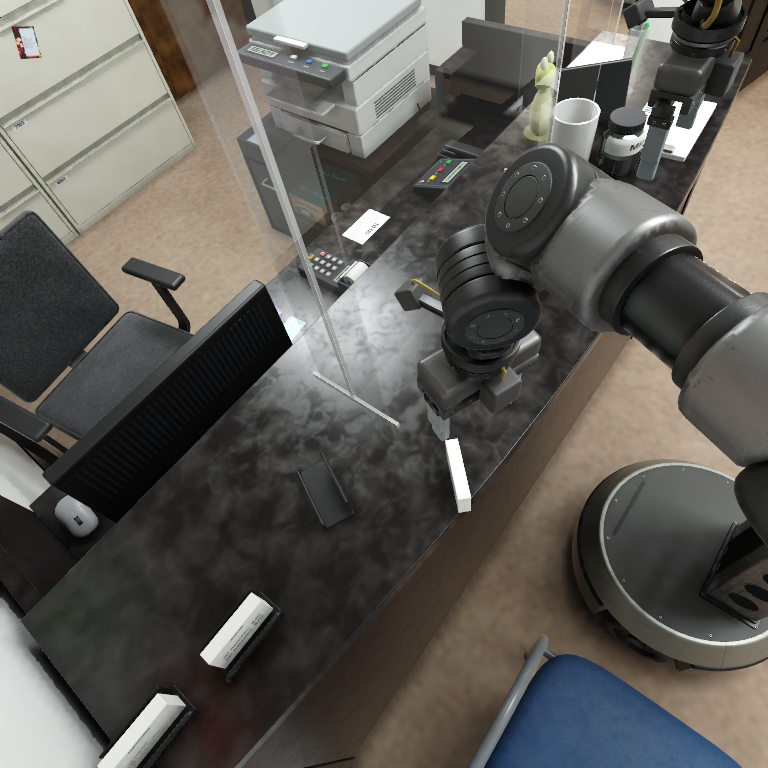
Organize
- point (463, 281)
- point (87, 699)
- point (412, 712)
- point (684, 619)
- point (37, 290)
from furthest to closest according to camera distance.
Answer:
point (37, 290) > point (412, 712) > point (684, 619) > point (87, 699) > point (463, 281)

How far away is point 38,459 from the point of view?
7.007ft

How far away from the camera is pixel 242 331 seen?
96.0 centimetres

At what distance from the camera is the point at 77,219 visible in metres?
2.866

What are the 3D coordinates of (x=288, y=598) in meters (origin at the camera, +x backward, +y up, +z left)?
(-0.720, -0.287, 0.128)

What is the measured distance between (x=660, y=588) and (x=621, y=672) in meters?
0.314

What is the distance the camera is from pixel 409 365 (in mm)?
897

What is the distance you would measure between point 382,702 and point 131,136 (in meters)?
2.948

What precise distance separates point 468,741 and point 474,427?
3.647 feet

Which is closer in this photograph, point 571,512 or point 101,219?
point 571,512

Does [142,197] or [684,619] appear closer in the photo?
[684,619]

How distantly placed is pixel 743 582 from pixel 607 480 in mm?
452

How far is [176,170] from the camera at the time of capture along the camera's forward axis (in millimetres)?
3124

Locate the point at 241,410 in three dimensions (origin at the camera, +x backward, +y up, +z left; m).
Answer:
(-0.895, -0.044, 0.237)

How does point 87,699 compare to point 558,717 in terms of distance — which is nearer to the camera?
point 87,699

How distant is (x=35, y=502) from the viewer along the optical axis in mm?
1192

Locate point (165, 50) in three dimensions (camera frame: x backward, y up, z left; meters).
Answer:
(-3.328, 2.065, 1.353)

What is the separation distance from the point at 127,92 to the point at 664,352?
324.6 centimetres

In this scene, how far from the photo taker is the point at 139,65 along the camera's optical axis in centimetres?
275.2

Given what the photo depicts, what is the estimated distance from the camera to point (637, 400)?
6.345ft

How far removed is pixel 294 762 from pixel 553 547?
3.380 ft

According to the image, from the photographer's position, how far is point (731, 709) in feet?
4.650

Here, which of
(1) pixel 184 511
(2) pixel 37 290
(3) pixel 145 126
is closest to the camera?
(1) pixel 184 511
